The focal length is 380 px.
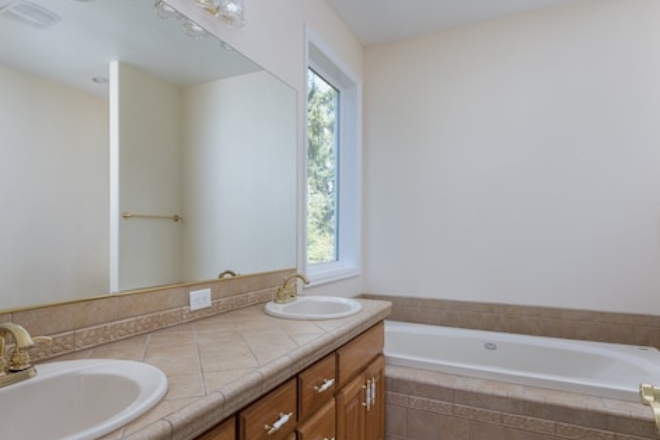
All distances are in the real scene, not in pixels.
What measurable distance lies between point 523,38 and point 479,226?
4.32ft

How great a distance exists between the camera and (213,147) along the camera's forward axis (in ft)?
5.52

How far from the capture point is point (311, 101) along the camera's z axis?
2697 millimetres

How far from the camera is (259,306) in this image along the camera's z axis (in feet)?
5.76

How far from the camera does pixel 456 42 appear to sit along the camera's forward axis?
114 inches

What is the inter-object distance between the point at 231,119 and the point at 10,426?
140 centimetres

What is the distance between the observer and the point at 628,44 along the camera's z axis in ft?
8.10

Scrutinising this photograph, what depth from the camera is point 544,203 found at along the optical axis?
103 inches

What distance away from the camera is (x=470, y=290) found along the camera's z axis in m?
2.80

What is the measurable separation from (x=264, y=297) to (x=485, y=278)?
1.72m

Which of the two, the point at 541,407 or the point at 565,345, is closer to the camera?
the point at 541,407

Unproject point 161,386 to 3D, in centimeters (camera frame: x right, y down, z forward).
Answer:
(-35, 34, 74)

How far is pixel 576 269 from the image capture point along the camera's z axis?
2536 millimetres

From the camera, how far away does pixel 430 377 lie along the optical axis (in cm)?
196

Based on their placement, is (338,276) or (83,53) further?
(338,276)

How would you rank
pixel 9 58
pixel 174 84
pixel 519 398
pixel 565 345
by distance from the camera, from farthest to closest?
pixel 565 345
pixel 519 398
pixel 174 84
pixel 9 58

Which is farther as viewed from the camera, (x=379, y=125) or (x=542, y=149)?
(x=379, y=125)

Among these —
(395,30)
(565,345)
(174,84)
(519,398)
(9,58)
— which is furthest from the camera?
(395,30)

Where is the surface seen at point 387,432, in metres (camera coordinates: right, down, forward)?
(0.30, 1.14, 1.98)

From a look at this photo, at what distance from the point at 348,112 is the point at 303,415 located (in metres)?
2.48

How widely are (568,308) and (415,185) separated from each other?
1.32 metres

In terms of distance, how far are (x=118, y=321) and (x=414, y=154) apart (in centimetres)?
243

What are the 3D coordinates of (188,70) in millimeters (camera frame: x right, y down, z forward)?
(-582, -606, 1539)
